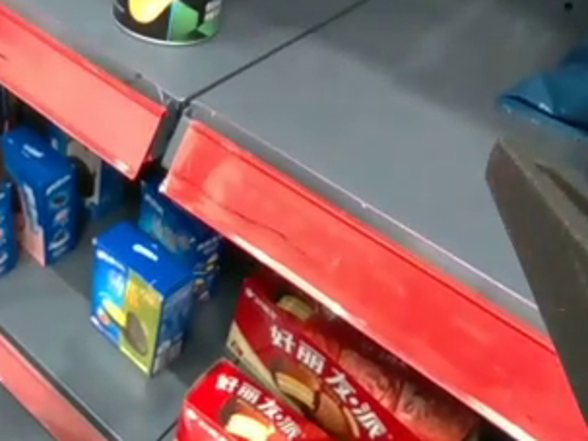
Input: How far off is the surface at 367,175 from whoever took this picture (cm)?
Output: 31.0 centimetres, roughly.
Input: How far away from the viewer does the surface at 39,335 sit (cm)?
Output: Maybe 65.2 centimetres.
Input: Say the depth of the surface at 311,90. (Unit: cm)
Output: The depth is 35.4 centimetres.
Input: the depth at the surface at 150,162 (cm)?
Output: It's about 33.3 centimetres away.
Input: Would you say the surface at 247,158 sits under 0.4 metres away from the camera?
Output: yes
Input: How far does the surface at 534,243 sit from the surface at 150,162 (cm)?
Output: The distance is about 24.8 centimetres.
